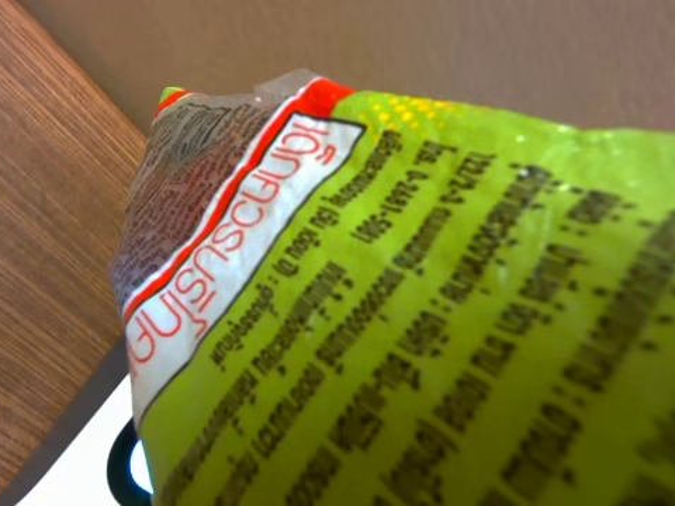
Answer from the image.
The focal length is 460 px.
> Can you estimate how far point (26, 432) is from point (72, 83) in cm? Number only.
16.1
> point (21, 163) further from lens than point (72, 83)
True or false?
False.
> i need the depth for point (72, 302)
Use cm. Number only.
18.8
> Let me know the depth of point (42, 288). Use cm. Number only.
18.1
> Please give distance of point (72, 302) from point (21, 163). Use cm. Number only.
6.4
